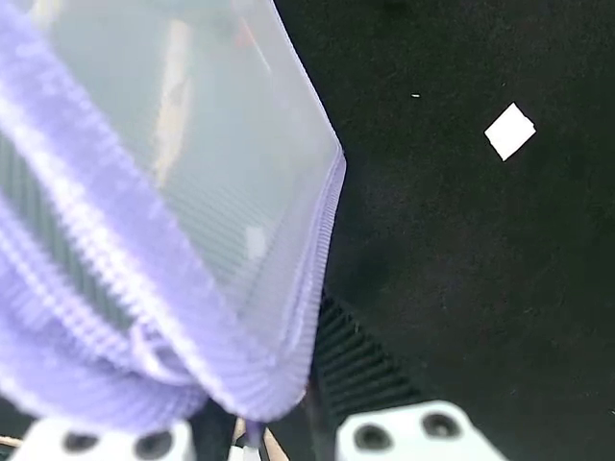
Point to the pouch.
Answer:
[193,173]

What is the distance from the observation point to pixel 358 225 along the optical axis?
0.851 feet

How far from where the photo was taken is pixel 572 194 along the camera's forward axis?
25.9cm

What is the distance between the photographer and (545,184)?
25.8 centimetres

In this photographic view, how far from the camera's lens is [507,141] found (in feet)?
0.827

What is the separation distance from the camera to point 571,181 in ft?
0.844

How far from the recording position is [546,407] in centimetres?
28.9

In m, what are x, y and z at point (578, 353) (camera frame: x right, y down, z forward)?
(0.178, 0.082, 0.280)

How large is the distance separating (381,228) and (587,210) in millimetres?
123

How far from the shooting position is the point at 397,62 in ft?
0.785

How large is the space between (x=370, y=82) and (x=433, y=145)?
51 millimetres

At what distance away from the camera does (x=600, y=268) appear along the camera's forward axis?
268 millimetres

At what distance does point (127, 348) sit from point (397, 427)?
1.74 inches

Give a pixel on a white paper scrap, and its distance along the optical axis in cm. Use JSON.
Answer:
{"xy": [509, 131], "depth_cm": 25.1}

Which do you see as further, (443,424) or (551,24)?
(551,24)

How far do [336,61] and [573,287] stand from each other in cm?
19.9

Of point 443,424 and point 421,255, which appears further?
point 421,255

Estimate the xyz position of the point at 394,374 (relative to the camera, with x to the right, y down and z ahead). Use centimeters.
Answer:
(1.8, 2.9, 8.5)
